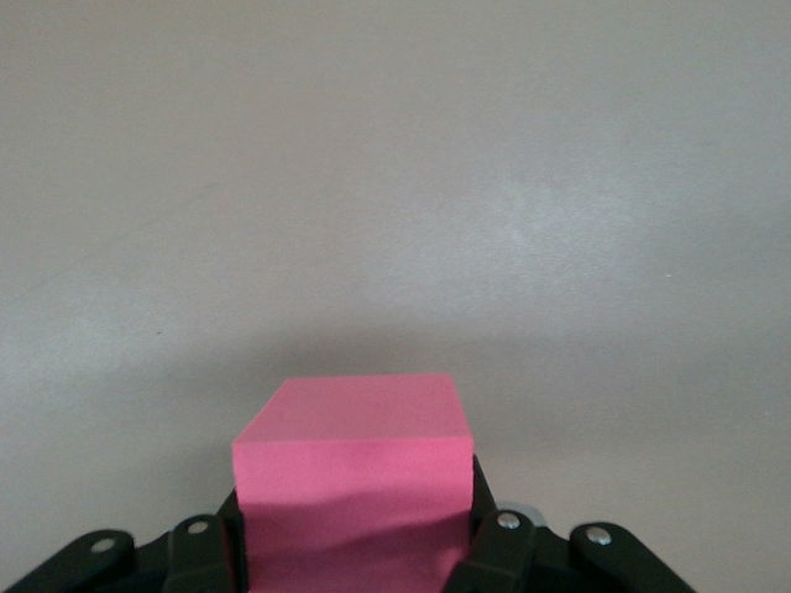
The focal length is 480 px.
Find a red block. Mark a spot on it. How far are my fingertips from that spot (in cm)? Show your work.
Where the fingertips would meet: at (367, 472), depth ≈ 16.4 cm
Red block: at (352, 466), depth ≈ 11.8 cm
Ahead = object depth − fingertip depth = 11.8 − 16.4 = -4.6 cm
Right of the fingertips ≈ -0.1 cm
Down from the fingertips ≈ -1.8 cm
Straight-line distance = √(ahead² + right² + down²) = √((-4.6)² + (-0.1)² + (-1.8)²) = 4.9 cm
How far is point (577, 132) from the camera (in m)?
0.250
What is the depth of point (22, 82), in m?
0.267
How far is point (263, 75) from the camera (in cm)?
25.9
